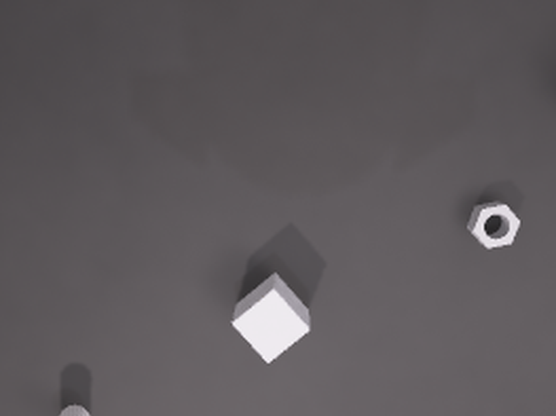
What's the distance to the surface at column 193, row 307 from the camera position in inches? Tell me briefly.
Answer: The camera is 11.1 inches from the surface at column 193, row 307.
From this vantage point, how far off is the cube @ column 271, row 317 in inches? Tell me briefly.
Answer: It's about 10.0 inches away.
Depth estimate for the nut @ column 502, row 233, please. Use inches. Tell me briefly.
Answer: It's roughly 10.5 inches from the lens.
What's the depth of the surface at column 527, row 32 in this frame in inches? Tell me briefly.
Answer: Approximately 10.0 inches.
Please tell me the depth of the surface at column 535, row 9 as seen from the camera. Use inches. Tell me briefly.
Answer: Maybe 10.0 inches.
How far into the scene is the surface at column 438, row 68, counting from the camera in inches? Tell me briefly.
Answer: 10.2 inches, roughly.
